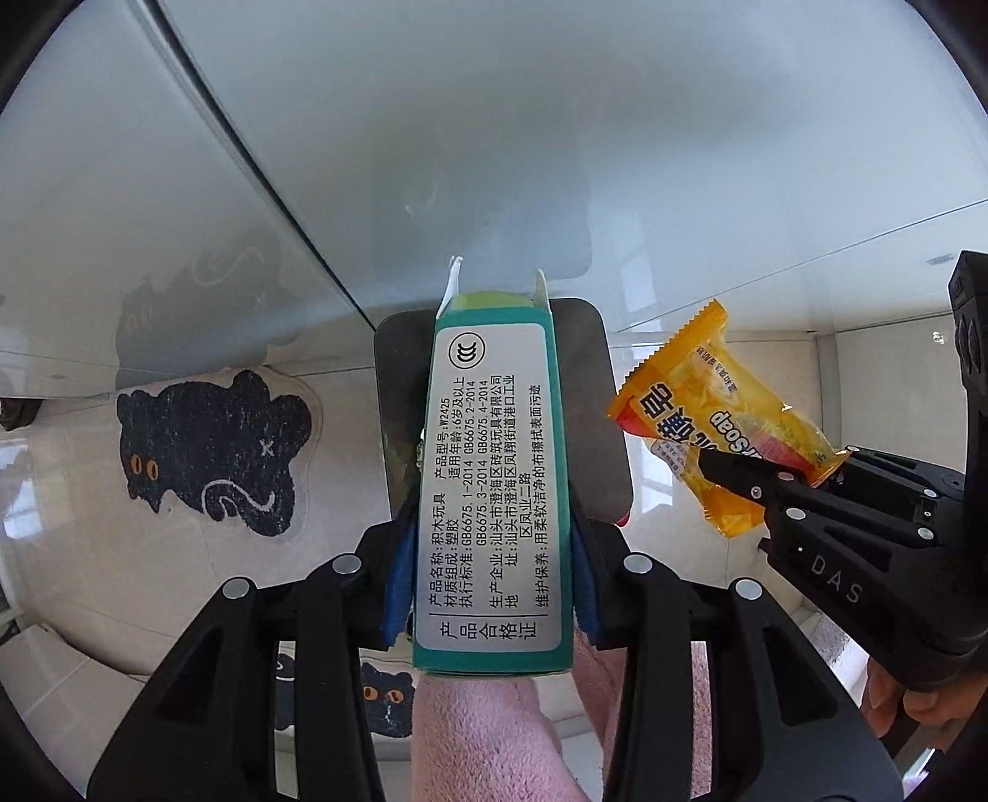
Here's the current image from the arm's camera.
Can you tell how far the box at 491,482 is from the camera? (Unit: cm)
About 9.7 centimetres.
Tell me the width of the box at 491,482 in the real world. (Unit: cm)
About 3.9 centimetres.
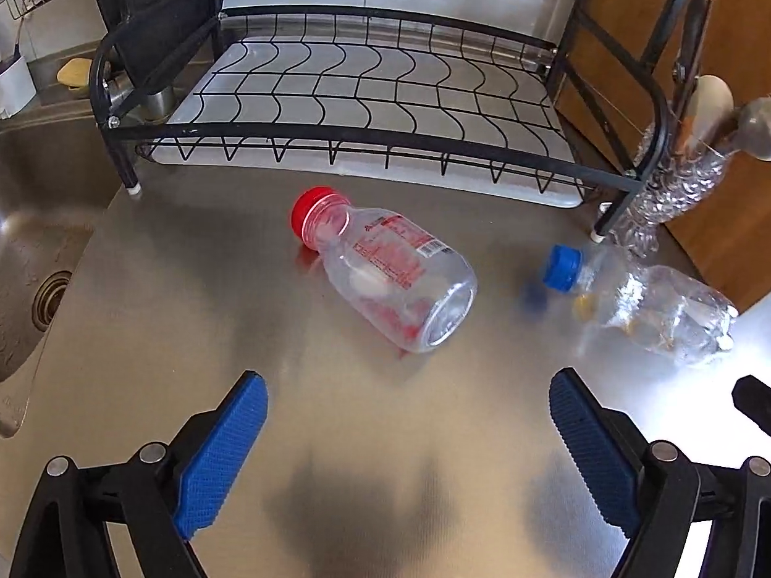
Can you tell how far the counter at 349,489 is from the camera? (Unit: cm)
About 17.5 centimetres.
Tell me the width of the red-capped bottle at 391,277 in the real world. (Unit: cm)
About 5.5 centimetres.
